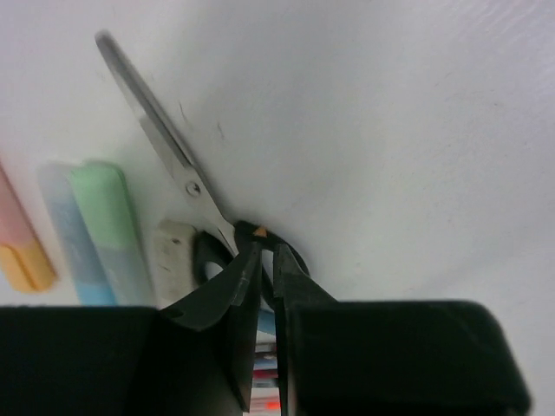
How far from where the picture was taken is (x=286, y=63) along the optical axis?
0.12 metres

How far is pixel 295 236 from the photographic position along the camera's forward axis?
0.17 m

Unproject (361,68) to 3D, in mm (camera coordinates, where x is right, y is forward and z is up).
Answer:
(29, 118, 51)

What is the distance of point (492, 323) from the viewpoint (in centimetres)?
3.4

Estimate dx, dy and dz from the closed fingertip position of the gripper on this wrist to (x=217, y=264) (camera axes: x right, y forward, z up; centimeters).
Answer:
(-2.8, 3.2, -1.1)

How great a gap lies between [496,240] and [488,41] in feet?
0.27

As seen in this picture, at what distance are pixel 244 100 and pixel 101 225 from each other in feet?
0.32

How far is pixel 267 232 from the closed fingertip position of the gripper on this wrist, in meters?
0.02

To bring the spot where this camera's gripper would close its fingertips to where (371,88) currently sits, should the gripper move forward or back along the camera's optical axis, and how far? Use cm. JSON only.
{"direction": "back", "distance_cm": 2.8}

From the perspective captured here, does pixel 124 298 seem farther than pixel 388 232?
Yes

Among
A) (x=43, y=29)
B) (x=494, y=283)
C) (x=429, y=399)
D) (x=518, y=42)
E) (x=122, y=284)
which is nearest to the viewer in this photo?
(x=429, y=399)

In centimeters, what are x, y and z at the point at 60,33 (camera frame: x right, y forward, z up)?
(-8.7, 13.3, 7.1)

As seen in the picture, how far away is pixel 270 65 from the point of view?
0.12 metres

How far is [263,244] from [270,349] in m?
0.09

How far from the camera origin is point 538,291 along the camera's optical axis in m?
0.16

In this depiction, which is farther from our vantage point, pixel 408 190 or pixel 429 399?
pixel 408 190

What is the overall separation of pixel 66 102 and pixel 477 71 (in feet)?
0.55

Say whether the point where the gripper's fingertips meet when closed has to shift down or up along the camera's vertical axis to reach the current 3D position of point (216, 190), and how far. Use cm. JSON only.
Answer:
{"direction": "up", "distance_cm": 2.7}

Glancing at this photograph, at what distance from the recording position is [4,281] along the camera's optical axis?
24.6cm

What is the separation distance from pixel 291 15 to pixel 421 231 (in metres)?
0.10

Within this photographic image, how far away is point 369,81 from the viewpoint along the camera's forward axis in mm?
120

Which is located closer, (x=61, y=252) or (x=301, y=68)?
(x=301, y=68)

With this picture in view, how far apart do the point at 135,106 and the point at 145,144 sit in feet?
0.06

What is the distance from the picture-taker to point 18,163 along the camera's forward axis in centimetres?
17.7

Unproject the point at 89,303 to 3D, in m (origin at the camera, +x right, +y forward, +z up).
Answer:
(-0.120, 0.212, -0.057)

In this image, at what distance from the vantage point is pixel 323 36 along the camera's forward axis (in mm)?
115

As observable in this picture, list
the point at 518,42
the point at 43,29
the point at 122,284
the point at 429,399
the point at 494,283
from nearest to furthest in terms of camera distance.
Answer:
the point at 429,399 → the point at 518,42 → the point at 43,29 → the point at 494,283 → the point at 122,284
